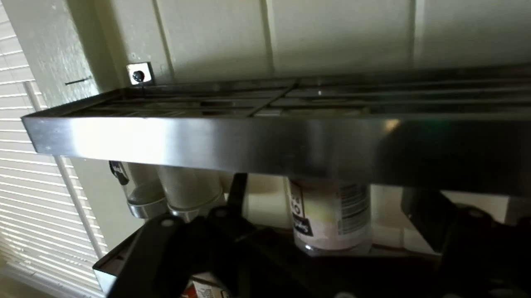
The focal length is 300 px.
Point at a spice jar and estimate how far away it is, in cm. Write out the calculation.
Location: (329, 215)
Endpoints: (291, 217), (370, 214)
Size in pixels = sqrt((370 - 291)^2 + (217 - 214)^2) = 79 px
True size: about 4.1 cm
Distance from the camera = focal length * true size / size in pixels = 300 * 4.1 / 79 = 15.6 cm
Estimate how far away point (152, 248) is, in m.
0.09
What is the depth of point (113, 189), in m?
0.30
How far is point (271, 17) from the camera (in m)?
0.18
